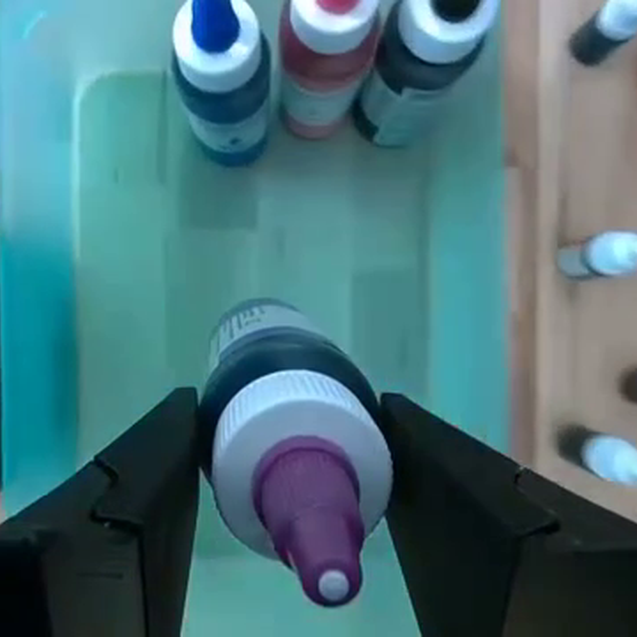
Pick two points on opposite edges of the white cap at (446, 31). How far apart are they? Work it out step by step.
True size ~ 2.6 cm
Opposite edges: (400, 31), (485, 31)
Apparent size = 485 - 400 = 85 px
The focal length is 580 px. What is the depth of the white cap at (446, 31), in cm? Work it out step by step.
Depth = focal length * true size / apparent size = 580 * 2.6 / 85 = 17.7 cm
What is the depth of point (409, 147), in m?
0.274
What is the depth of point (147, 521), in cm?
6.2
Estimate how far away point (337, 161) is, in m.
0.275
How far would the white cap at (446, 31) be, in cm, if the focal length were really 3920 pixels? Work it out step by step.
Depth = focal length * true size / apparent size = 3920 * 2.6 / 85 = 119.9 cm
